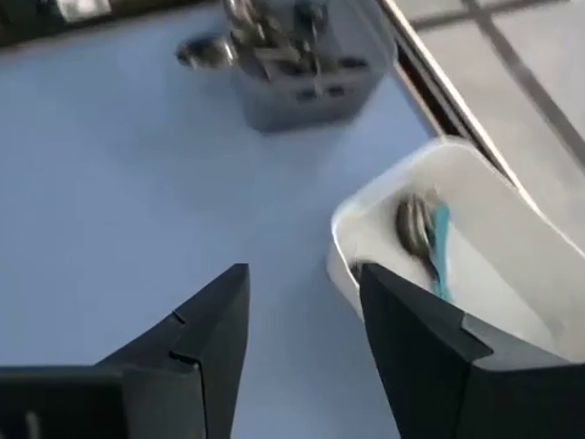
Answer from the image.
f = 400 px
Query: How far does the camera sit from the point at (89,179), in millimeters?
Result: Looks like 360 millimeters.
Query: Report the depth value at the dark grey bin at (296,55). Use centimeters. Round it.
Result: 42 centimeters.
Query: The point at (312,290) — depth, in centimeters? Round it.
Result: Depth: 34 centimeters.
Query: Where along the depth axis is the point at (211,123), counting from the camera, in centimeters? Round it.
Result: I'd estimate 39 centimeters.
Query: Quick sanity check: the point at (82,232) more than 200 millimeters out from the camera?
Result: yep
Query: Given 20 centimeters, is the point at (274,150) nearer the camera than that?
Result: nope
